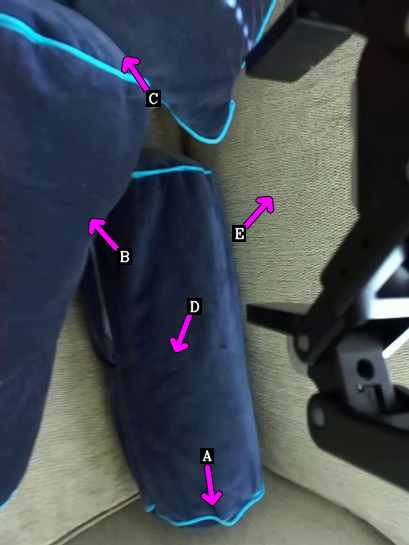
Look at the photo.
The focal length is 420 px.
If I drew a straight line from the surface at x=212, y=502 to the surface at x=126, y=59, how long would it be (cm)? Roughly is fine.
44 cm
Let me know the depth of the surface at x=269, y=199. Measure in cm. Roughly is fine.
46 cm
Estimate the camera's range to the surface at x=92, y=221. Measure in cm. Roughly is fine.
31 cm
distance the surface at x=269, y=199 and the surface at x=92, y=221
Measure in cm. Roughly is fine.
23 cm
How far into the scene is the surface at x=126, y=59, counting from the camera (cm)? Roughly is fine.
30 cm
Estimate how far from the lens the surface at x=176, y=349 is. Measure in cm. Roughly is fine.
45 cm
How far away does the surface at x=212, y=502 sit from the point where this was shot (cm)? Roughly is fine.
46 cm
